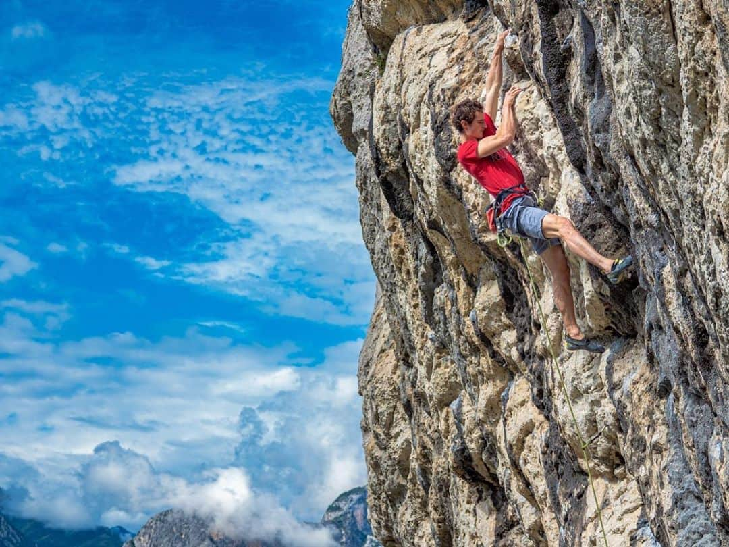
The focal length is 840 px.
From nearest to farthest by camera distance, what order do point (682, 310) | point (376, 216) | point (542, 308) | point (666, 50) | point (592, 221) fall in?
1. point (666, 50)
2. point (682, 310)
3. point (592, 221)
4. point (542, 308)
5. point (376, 216)

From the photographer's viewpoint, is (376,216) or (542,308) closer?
(542,308)

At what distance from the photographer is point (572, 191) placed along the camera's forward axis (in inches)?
415

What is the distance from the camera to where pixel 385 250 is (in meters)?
20.8

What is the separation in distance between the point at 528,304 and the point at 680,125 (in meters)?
6.46

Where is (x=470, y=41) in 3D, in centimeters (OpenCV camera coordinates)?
(169, -369, 1343)

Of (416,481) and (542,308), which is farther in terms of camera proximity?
(416,481)

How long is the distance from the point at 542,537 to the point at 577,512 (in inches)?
121

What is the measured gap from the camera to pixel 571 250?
1020 cm

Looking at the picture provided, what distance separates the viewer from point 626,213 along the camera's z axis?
9.31 meters

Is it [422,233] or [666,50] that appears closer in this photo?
[666,50]

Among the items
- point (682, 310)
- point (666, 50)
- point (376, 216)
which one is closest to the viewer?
point (666, 50)

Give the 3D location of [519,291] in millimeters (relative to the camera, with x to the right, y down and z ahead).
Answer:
(2488, 287, 13547)

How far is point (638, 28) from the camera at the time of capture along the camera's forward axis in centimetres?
709

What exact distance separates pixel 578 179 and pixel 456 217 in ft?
13.2

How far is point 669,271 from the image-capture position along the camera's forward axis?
8.27 m

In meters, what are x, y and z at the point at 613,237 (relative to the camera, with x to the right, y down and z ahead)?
(2.97, -0.43, 10.07)

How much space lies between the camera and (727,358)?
7207 millimetres

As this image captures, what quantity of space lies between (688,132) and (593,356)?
192 inches

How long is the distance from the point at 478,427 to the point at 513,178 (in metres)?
7.07

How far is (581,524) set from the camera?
37.8 feet

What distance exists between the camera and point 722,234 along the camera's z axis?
6.61 m

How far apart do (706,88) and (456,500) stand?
14.0 meters
